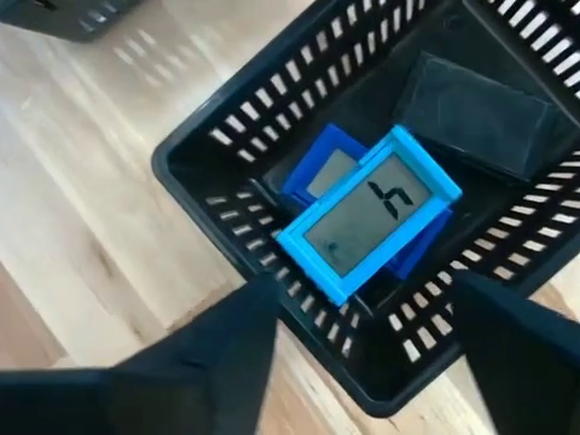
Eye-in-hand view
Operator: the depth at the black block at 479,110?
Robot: Approx. 15.1 cm
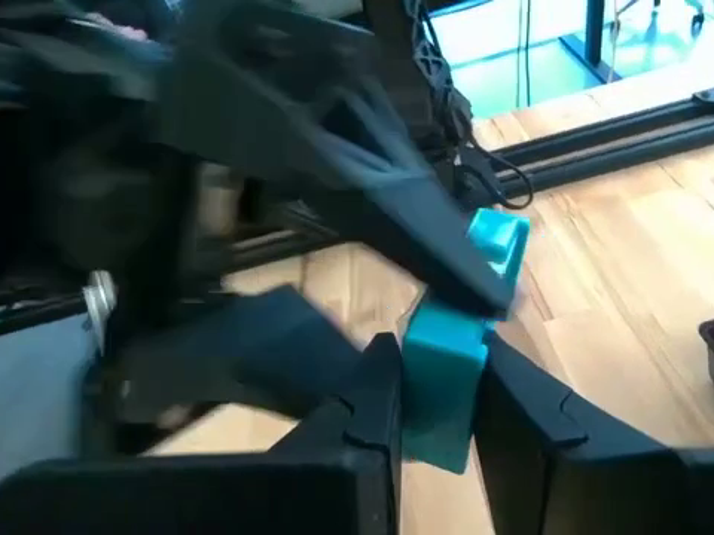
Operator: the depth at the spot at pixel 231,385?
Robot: Approx. 12.4 cm
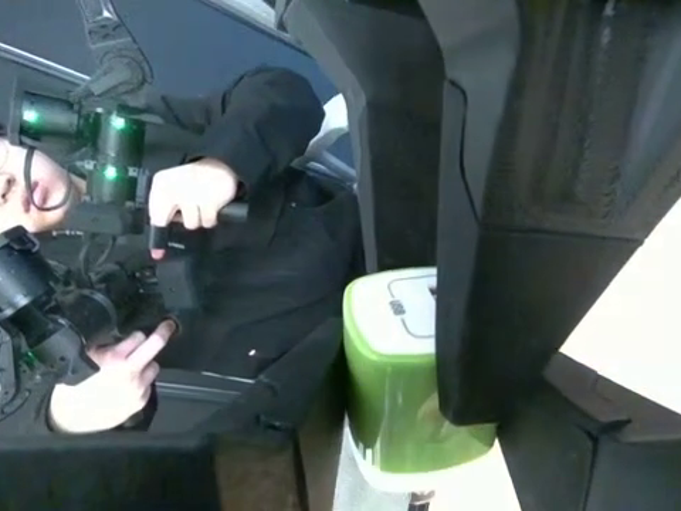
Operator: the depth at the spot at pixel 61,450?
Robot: Approx. 3.6 cm
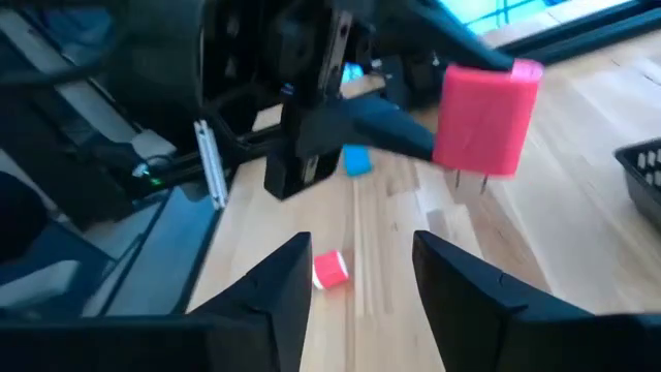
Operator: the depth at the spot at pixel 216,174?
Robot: Approx. 57.2 cm
